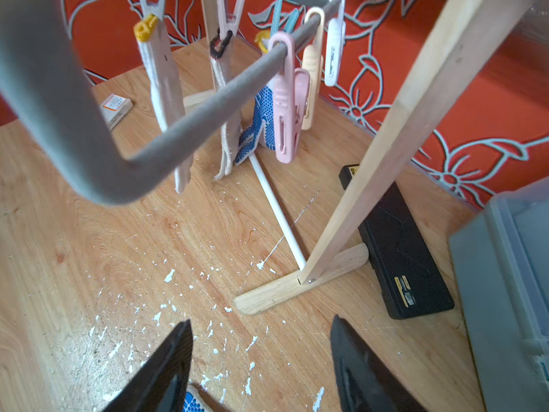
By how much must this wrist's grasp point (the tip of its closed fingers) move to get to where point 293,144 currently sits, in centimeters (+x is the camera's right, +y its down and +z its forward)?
(2.0, -9.6, 9.3)

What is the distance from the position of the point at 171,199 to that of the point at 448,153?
52.8 cm

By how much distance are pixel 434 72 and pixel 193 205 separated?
37.8 centimetres

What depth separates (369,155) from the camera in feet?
0.474

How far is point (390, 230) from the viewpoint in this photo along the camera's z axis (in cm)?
38.9

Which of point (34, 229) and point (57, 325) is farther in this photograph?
point (34, 229)

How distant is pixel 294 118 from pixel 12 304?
1.496 ft

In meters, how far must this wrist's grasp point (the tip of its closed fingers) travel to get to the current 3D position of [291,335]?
0.263

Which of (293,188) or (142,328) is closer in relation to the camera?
(142,328)

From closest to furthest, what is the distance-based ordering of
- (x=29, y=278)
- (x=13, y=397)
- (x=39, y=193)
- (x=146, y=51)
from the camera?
(x=146, y=51) → (x=13, y=397) → (x=29, y=278) → (x=39, y=193)

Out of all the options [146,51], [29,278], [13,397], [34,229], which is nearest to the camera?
[146,51]

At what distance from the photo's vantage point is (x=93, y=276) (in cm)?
33.8

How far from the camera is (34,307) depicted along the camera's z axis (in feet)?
1.024

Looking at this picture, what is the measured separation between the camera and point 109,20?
52.6 centimetres

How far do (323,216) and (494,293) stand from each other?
236 millimetres

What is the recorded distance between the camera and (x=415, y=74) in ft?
0.346

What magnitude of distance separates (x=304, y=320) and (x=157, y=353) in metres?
0.298

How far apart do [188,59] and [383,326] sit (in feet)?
2.288

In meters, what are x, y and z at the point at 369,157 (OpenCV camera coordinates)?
(0.058, -0.028, 0.145)

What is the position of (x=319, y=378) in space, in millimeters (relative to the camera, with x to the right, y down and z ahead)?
(58, 210, 310)

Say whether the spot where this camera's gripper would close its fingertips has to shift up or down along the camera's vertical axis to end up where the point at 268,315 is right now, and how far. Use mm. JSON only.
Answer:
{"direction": "down", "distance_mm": 98}

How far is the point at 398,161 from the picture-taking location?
0.470ft

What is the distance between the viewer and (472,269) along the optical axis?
1.150ft

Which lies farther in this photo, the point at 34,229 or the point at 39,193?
the point at 39,193

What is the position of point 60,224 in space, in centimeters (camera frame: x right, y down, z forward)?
(-36.2, 2.9, 36.8)

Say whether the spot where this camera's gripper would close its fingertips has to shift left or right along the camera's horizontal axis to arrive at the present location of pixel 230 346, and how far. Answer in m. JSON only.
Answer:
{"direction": "left", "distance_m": 0.056}

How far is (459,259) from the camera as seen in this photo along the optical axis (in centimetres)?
37.8
